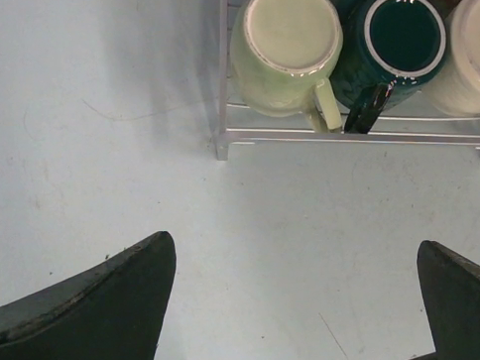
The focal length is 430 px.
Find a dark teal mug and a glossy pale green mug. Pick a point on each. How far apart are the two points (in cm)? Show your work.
Dark teal mug: at (390, 62), depth ≈ 33.2 cm
Glossy pale green mug: at (285, 49), depth ≈ 31.2 cm
Difference across the image ≈ 8.1 cm
Depth difference = 33.2 − 31.2 = 2.0 cm
Straight-line distance = √(difference across the image² + depth difference²) = √(8.1² + 2.0²) = 8.3 cm
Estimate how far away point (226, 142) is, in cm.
35.7
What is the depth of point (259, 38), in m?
0.309
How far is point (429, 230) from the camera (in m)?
0.467
